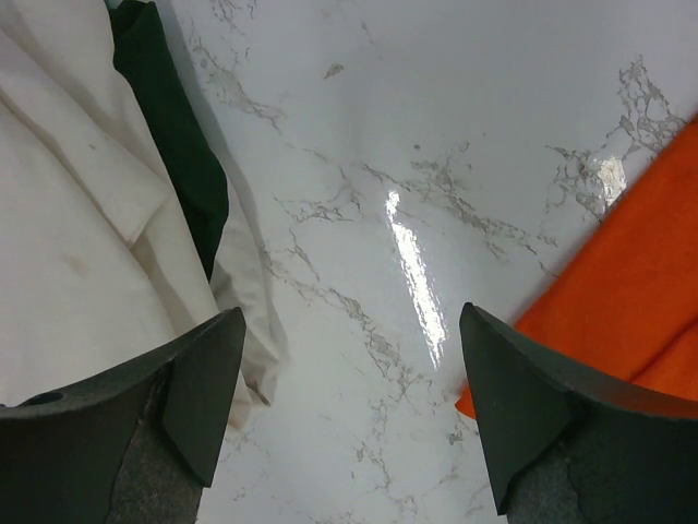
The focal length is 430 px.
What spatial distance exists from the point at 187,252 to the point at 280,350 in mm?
105

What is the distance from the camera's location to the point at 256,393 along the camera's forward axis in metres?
0.279

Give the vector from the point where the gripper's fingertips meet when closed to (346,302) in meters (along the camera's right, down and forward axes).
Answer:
(-0.004, 0.007, 0.131)

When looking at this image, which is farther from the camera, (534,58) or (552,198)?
(552,198)

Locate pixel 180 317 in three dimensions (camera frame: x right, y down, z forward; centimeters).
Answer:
(-9.7, 3.0, 23.8)

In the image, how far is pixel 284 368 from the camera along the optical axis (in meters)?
0.307

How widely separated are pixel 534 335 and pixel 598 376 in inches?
7.05

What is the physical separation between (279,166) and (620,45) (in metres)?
0.189

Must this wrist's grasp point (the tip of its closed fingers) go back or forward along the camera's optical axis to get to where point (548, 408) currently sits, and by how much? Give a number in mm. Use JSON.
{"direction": "back", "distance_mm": 66}

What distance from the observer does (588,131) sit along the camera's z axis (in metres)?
0.220

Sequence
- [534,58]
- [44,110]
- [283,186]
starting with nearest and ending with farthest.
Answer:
[44,110] → [534,58] → [283,186]

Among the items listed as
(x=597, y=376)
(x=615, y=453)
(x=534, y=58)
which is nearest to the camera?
(x=615, y=453)

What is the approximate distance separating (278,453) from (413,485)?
4.22 inches

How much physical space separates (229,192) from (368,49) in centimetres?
11.1

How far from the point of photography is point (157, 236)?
0.738ft

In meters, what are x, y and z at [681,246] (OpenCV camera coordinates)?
(0.173, -0.009, 0.224)

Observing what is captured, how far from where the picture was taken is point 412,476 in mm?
317

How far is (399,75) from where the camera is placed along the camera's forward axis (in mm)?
230

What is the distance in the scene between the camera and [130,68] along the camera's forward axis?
0.700 ft

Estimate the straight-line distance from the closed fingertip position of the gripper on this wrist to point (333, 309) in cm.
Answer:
13.6

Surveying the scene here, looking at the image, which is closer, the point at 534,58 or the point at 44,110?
the point at 44,110

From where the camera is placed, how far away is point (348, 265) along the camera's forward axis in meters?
0.272

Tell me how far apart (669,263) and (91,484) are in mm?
269

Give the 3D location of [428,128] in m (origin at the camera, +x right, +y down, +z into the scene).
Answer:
(0.040, -0.075, 0.236)

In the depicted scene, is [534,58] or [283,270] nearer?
[534,58]

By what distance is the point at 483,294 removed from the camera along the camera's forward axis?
10.24 inches

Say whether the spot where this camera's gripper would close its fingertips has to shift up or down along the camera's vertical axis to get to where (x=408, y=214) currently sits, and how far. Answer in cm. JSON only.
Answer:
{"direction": "up", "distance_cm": 4.8}
